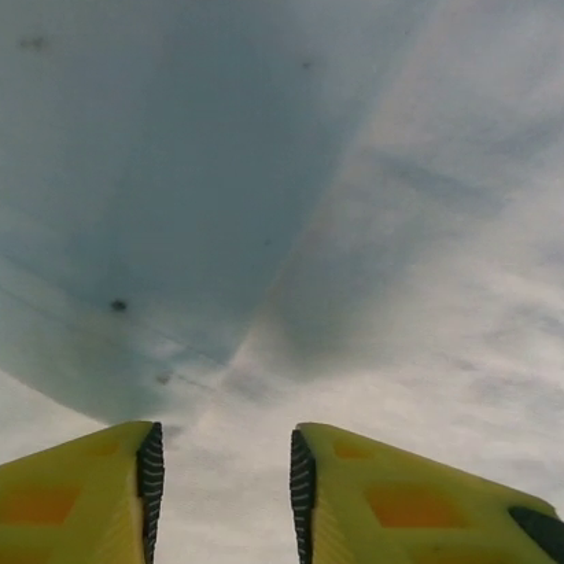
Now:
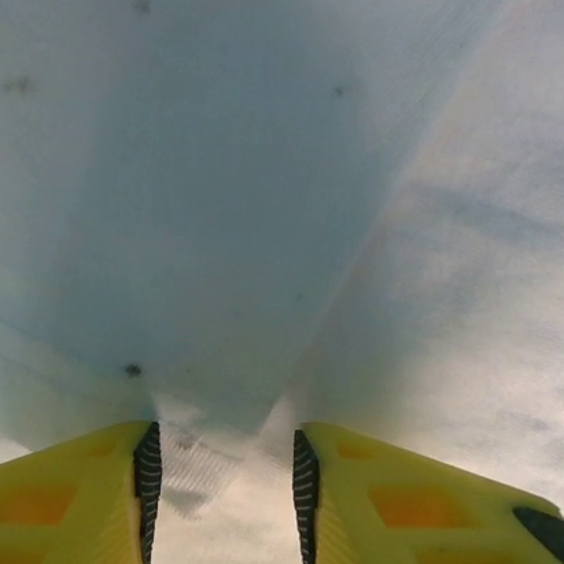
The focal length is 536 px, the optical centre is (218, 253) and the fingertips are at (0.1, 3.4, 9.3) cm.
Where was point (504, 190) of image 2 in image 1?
[440, 158]
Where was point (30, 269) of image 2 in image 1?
[33, 210]
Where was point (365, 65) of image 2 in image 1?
[328, 44]
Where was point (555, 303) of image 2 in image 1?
[479, 257]
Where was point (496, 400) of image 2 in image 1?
[431, 342]
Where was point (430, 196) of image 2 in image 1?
[378, 161]
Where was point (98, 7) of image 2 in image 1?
out of view
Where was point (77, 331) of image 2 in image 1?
[71, 268]
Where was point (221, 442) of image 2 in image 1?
[197, 373]
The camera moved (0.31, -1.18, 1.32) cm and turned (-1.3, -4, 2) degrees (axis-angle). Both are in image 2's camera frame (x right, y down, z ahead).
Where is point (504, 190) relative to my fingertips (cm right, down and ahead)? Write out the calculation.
Same point in image 1: (440, 158)
Lens distortion: small
With the camera's turn undone = (440, 158) rotated by (1.3, 4, -2) degrees = (483, 133)
Shift in y = 133 - 190 = -57 px
Pixels from centre = 133 - 253 = -120 px
Depth = (focal length × move down - pixels from centre × move ahead) / shift = (536 × (-1.18) - (-120) × 1.32) / (-57) = (-632.48 - (-158.4)) / (-57) = -474.08 / (-57) = 8.3 cm
Right of the camera = (x - centre x) × depth / focal length = (504 - 218) × 8.3 / 536 = 4.4 cm
Down from the camera = (y - centre y) × depth / focal length = (190 - 253) × 8.3 / 536 = -1.0 cm
Offset = (right, down, depth) - fingertips = (4.4, -1.0, 8.3) - (0.1, 3.4, 9.3) = (4.3, -4.4, -1.0) cm
Between the fingers? no
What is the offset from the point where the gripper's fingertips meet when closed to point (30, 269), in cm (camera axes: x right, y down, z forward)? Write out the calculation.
Same point in image 1: (33, 210)
Lens distortion: small
With the camera's turn undone = (33, 210) rotated by (1.3, 4, -2) degrees = (72, 205)
Shift in y = 205 - 269 = -64 px
Pixels from centre = 205 - 253 = -48 px
Depth = (focal length × move down - pixels from centre × move ahead) / shift = (536 × (-1.18) - (-48) × 1.32) / (-64) = (-632.48 - (-63.36)) / (-64) = -569.12 / (-64) = 8.9 cm
Right of the camera = (x - centre x) × depth / focal length = (30 - 218) × 8.9 / 536 = -3.1 cm
Down from the camera = (y - centre y) × depth / focal length = (269 - 253) × 8.9 / 536 = 0.3 cm
Offset = (right, down, depth) - fingertips = (-3.1, 0.3, 8.9) - (0.1, 3.4, 9.3) = (-3.2, -3.1, -0.4) cm
Between the fingers? no
